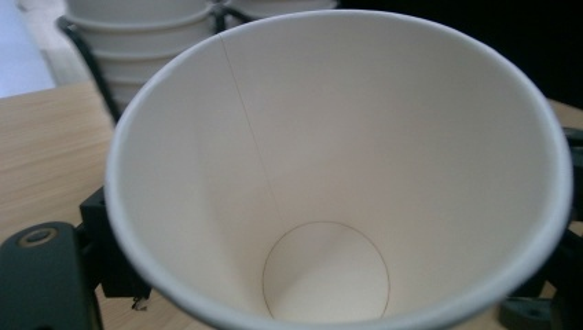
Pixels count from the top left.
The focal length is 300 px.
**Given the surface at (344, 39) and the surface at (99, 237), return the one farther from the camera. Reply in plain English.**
Looks like the surface at (344, 39).

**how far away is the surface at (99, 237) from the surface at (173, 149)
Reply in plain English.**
About 0.028 metres apart.

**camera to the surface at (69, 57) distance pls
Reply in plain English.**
Close to 1.987 metres.

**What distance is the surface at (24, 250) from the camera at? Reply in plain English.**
Around 0.061 metres.

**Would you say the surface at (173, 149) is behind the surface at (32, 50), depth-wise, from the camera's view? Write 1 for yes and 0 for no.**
0

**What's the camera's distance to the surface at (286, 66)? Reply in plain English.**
Depth: 0.098 metres.

